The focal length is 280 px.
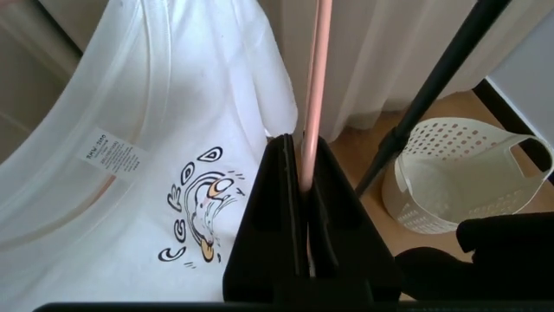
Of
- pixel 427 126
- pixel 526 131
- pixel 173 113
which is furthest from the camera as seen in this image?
pixel 526 131

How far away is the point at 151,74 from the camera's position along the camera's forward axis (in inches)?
9.05

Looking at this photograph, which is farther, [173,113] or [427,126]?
[427,126]

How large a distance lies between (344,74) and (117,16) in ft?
2.596

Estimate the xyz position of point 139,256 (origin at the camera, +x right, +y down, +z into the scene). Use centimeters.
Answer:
(-13.8, 10.5, 29.2)

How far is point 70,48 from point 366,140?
1.151m

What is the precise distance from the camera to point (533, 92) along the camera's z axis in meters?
1.147

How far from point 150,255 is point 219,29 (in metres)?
0.249

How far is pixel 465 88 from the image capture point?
4.496 ft

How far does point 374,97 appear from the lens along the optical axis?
1107mm

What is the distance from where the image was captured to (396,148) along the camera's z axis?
0.407 meters

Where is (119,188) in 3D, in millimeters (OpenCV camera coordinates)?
(-126, 28, 231)

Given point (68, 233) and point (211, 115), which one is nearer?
point (68, 233)

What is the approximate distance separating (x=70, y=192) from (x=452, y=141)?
1211 mm

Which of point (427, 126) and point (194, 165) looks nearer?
point (194, 165)

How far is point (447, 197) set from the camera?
1153 millimetres

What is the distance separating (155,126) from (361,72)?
830 millimetres

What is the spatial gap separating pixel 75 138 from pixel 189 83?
4.54 inches

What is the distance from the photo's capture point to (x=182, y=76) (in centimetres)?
26.3

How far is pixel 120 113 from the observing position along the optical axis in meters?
0.214

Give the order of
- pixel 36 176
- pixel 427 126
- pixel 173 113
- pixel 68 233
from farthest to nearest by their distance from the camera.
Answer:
1. pixel 427 126
2. pixel 173 113
3. pixel 68 233
4. pixel 36 176

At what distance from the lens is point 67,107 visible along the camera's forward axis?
179mm

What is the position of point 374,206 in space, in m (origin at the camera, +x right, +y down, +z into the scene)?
(0.418, 0.217, 1.182)
